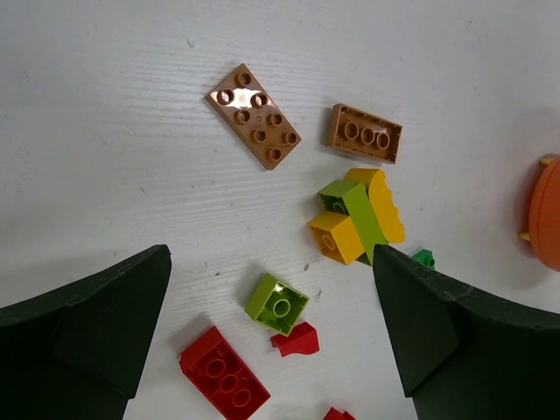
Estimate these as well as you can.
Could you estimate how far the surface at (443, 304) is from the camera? About 85 mm
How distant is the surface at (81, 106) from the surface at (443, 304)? About 198 mm
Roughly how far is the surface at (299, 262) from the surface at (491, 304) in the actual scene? About 188 mm
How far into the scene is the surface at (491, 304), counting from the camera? About 79 mm
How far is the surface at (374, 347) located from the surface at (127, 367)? About 254 mm
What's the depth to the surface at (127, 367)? About 111 mm
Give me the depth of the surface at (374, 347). About 313 mm
